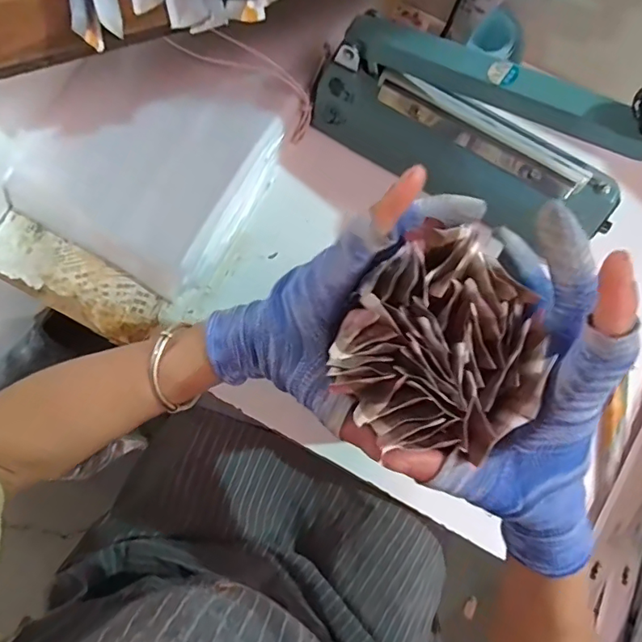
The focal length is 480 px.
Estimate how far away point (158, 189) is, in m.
0.474
